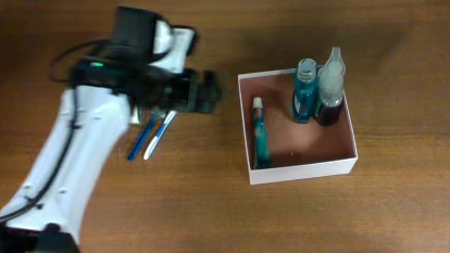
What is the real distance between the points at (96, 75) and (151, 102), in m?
0.134
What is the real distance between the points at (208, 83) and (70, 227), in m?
0.349
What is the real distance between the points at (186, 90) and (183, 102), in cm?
1.8
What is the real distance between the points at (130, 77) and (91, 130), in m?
0.088
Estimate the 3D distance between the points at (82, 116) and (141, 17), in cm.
16.9
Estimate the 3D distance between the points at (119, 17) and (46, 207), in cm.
27.4
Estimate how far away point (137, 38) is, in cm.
62.2
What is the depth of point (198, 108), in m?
0.743
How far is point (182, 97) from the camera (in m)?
0.731
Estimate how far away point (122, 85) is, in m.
0.552
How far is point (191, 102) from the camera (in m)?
0.725
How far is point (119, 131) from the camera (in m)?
0.559
